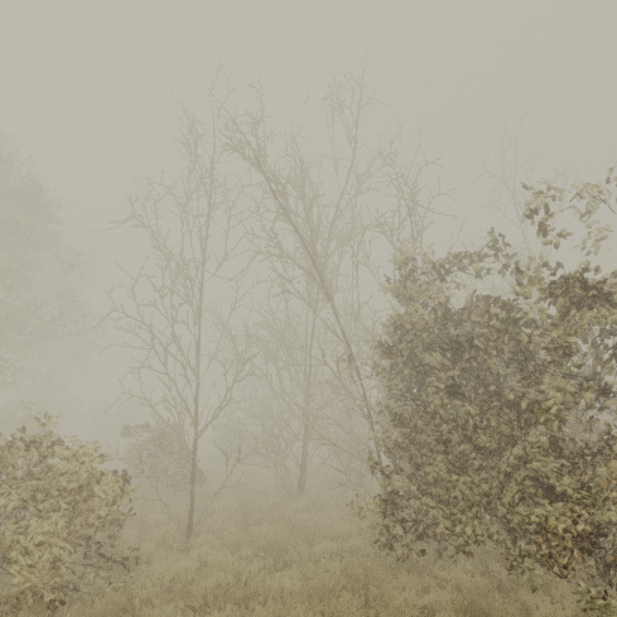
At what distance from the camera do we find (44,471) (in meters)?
6.31

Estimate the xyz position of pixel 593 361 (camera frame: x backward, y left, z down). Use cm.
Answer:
(-642, -478, 90)

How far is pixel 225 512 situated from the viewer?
1070 centimetres

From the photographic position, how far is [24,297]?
30.1 meters

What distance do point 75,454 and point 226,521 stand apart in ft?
15.3

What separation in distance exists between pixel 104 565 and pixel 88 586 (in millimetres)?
839

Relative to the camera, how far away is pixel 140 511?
1110 centimetres

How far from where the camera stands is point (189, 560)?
744 centimetres

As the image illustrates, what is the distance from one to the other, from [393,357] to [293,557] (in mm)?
4611

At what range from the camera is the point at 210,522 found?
958 centimetres

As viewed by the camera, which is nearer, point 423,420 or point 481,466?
point 481,466

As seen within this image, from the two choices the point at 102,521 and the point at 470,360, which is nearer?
the point at 470,360

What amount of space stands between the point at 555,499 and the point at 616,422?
6.14 metres

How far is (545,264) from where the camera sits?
5034 mm

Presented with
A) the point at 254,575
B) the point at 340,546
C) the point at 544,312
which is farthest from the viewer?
the point at 340,546

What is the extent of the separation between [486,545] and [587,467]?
326 centimetres

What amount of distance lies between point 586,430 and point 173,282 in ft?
29.0

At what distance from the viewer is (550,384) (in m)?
5.05

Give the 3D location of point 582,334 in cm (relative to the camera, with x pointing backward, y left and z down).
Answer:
(-468, -333, 33)

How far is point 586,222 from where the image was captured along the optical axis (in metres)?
5.30

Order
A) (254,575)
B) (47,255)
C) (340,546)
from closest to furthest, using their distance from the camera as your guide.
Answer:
1. (254,575)
2. (340,546)
3. (47,255)
